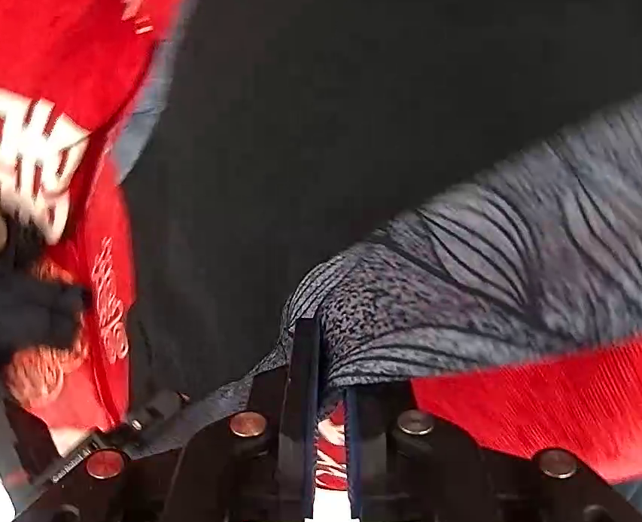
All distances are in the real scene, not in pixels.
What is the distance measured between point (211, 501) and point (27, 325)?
2.651 ft

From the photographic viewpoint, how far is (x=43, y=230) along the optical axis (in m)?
0.763

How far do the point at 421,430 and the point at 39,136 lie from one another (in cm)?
68.9

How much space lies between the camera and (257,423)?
0.078 meters

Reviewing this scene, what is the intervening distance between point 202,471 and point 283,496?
0.013m

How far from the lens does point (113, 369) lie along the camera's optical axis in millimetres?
669

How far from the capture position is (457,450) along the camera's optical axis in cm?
6.9

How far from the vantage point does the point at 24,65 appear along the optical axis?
461 mm

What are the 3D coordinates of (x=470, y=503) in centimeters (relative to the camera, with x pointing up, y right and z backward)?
(-3.5, 2.1, -5.8)

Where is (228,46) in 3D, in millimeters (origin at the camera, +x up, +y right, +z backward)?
(142, -63, -283)

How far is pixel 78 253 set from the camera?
765mm

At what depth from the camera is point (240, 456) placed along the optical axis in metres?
0.070

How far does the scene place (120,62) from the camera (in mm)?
492

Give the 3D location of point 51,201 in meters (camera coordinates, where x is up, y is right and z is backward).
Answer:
(0.090, -0.460, -0.694)

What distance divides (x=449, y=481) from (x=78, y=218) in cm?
80.9

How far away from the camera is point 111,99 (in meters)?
0.529
